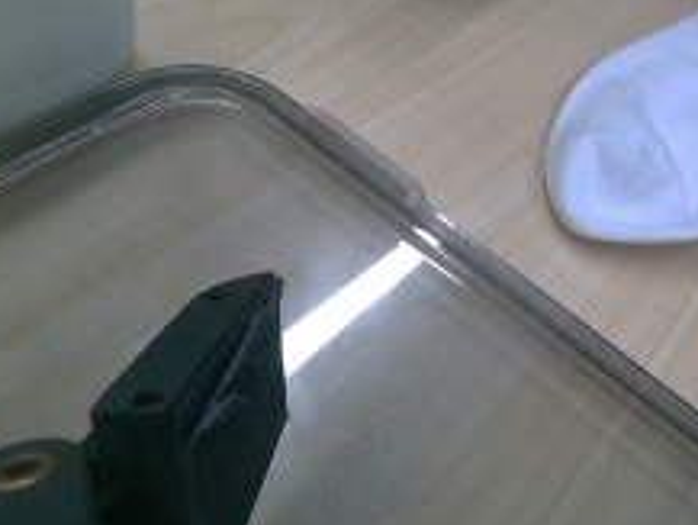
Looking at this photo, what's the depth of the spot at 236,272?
Approximately 16.8 centimetres.
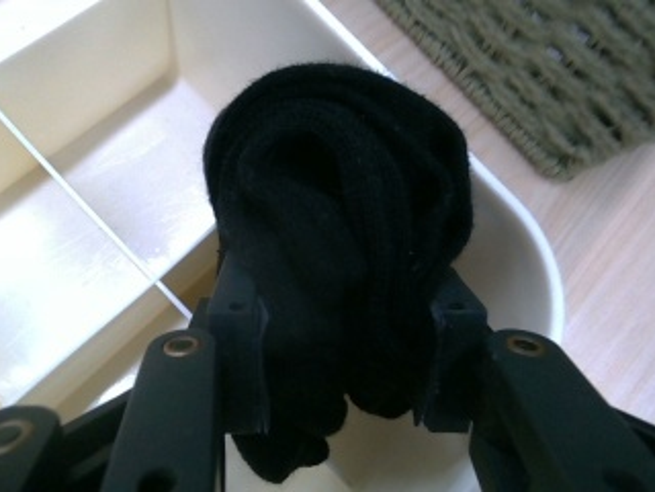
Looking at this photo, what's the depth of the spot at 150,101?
Approximately 15.1 centimetres.
